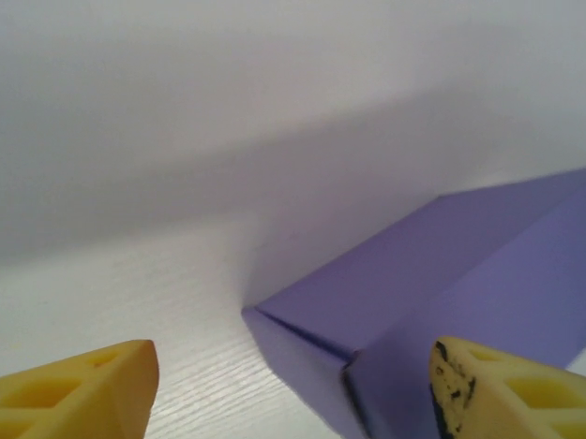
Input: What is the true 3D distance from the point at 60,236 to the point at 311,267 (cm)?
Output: 12.1 cm
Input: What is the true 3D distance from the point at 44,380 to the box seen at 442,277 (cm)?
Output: 11.3 cm
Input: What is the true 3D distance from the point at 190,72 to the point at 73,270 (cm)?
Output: 10.5 cm
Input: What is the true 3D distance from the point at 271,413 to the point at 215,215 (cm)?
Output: 10.9 cm
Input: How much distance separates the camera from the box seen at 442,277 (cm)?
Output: 12.4 cm
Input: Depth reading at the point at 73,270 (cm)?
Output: 15.6 cm
